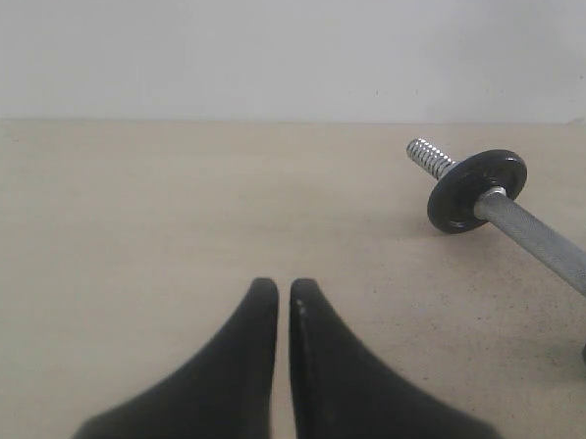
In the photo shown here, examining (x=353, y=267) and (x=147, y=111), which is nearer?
(x=353, y=267)

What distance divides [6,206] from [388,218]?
39.4 cm

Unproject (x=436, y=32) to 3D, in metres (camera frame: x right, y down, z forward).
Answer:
(0.178, -0.232, 0.595)

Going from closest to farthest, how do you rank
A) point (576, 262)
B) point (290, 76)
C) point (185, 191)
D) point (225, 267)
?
point (576, 262)
point (225, 267)
point (185, 191)
point (290, 76)

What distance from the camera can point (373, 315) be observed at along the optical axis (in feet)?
1.228

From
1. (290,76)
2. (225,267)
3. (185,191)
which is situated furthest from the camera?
(290,76)

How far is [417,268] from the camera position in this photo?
41.9cm

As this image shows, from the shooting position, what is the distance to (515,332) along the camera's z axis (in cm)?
36.0

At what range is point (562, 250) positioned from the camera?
34.7 cm

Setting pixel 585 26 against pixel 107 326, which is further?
pixel 585 26

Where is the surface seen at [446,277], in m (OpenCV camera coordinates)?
(0.128, 0.049, 0.409)

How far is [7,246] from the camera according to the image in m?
0.449

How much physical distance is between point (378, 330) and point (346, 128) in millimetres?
368

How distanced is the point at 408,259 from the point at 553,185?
21.5 cm

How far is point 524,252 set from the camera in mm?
434

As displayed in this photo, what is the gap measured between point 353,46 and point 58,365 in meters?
0.482

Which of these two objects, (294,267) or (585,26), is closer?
(294,267)

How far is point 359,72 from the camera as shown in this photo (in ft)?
2.068

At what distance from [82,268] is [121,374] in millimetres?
128

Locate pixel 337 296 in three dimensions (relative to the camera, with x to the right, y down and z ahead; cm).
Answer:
(3.5, 6.2, 39.1)

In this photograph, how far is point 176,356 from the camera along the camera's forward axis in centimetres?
34.2

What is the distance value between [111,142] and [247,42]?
219 mm

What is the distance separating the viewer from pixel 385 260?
0.430 m
